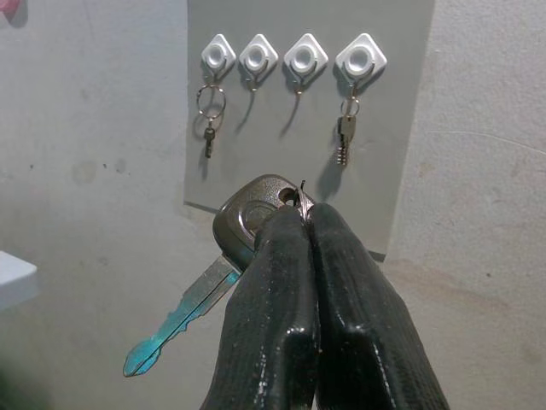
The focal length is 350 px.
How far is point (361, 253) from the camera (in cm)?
7.3
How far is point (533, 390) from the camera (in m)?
0.329
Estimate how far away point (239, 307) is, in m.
0.063
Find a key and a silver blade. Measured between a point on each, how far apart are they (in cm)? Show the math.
Key: pixel (345, 121), depth ≈ 35.6 cm
Silver blade: pixel (220, 275), depth ≈ 11.0 cm
Difference across the image ≈ 14.0 cm
Depth difference = 35.6 - 11.0 = 24.6 cm
Total distance = √(difference across the image² + depth difference²) = √(14.0² + 24.6²) = 28.3 cm
